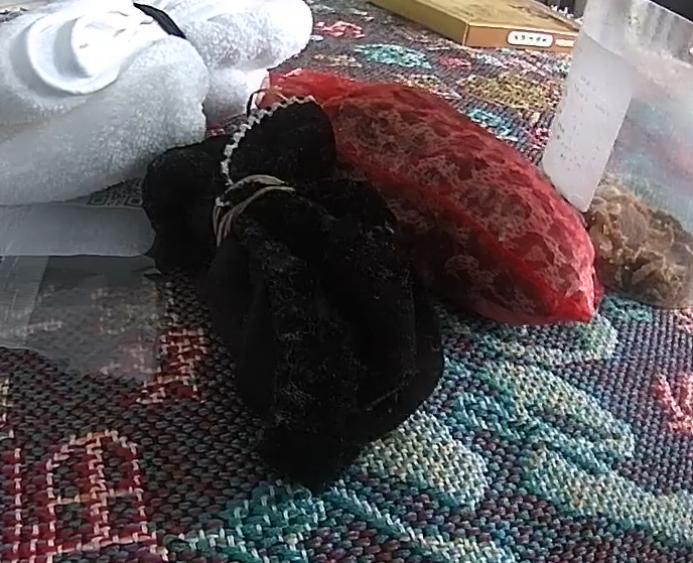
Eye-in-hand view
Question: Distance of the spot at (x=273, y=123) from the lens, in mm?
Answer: The spot at (x=273, y=123) has a depth from the camera of 173 mm.

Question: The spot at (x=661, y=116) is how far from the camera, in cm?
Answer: Relative to the camera, the spot at (x=661, y=116) sits at a depth of 18.1 cm.

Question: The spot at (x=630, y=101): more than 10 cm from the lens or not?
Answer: Yep.

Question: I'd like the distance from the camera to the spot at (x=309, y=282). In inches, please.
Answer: The spot at (x=309, y=282) sits 5.0 in from the camera.

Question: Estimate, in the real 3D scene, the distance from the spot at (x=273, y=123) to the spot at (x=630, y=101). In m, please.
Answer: A straight line from the spot at (x=273, y=123) to the spot at (x=630, y=101) would be 0.113 m long.

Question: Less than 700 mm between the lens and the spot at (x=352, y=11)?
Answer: Yep.

